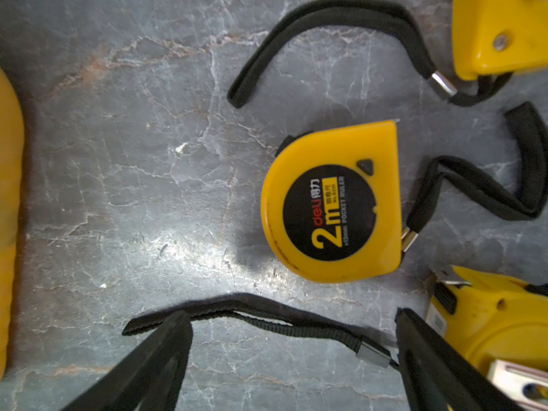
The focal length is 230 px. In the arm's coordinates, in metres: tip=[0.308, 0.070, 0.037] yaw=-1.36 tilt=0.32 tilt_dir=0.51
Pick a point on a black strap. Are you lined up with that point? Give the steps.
Black strap: pixel (269, 320)
Where the gripper would land: (297, 289)
Gap right in the image ≈ -0.015 m
Gap up in the image ≈ -0.018 m
Image right, in the arm's axes = (cos(yaw), sin(yaw)) = (cos(-1.36), sin(-1.36)) = (0.209, -0.978)
Image up, in the arm's axes = (-sin(yaw), cos(yaw)) = (0.978, 0.209)
Move = gap right × image right + gap up × image up = -0.015 × (0.209, -0.978) + (-0.018) × (0.978, 0.209) = (-0.021, 0.011) m
Goal = tip + move = (0.308, 0.070) + (-0.021, 0.011) = (0.287, 0.081) m
Distance to move = √((-0.021)² + 0.011²) = 0.024 m
Lined up (within 0.02 m)? 0.024 ≥ 0.02, so no
